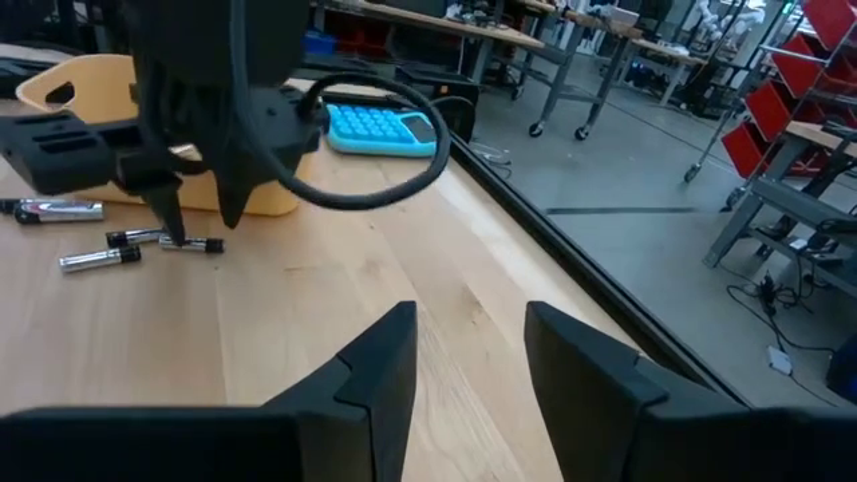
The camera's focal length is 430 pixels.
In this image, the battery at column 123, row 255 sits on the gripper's left.
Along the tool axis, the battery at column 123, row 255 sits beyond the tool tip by 7 in.
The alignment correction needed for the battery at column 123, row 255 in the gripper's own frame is 9 in left and 2 in down.
